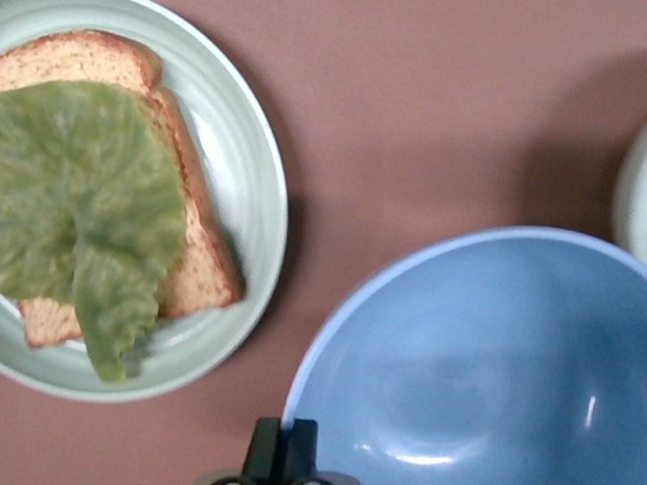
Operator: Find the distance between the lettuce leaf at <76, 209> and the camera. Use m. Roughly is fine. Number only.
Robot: 0.24
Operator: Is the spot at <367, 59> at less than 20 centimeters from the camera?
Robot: No
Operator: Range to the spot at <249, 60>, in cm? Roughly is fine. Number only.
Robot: 26
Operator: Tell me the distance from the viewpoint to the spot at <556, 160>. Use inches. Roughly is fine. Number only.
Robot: 10
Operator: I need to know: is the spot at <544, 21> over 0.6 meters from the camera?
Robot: No
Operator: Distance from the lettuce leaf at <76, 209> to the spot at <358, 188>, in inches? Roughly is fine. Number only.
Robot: 5
